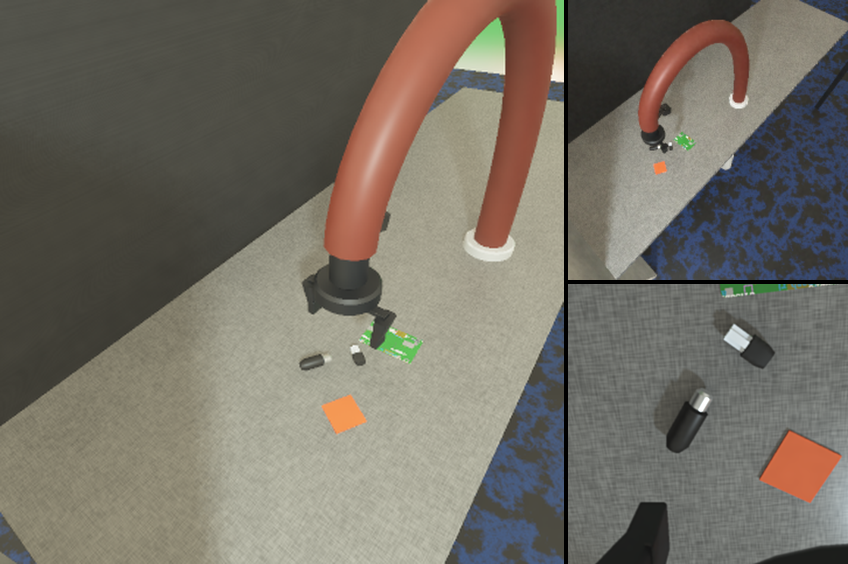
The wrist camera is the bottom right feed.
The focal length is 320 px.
Question: Which is the far one, the tile located at 799,467 or the point at 739,307? Reply in plain English.
Answer: Ranking the tile located at 799,467 and the point at 739,307 by depth, the farther comes out as the tile located at 799,467.

Question: camera to the plug located at 750,347 distance pls
Reply in plain English.
Answer: The depth at the plug located at 750,347 is 19.6 cm.

Question: farther from camera: the point at 627,352 or the point at 605,560? Reply in plain English.
Answer: Of the point at 627,352 and the point at 605,560, the one farther from the camera is the point at 627,352.

Question: What depth does the camera see the point at 686,563 at? Reply in plain English.
Answer: The range from the camera to the point at 686,563 is 27.8 cm.

Question: How far back from the point at 801,314 is the point at 583,457 along the optical axis? Reply in plain English.
Answer: Along the optical axis, the point at 583,457 is offset behind the point at 801,314 by 4.8 cm.

Question: How far back from the lens is the point at 637,313? Reply in plain English.
Answer: The estimated depth of the point at 637,313 from the camera is 20.6 cm.

Question: Estimate the distance that separates the tile located at 799,467 and the plug located at 750,347. Reply in plain English.
Answer: From the tile located at 799,467 to the plug located at 750,347 it is 10.0 cm.

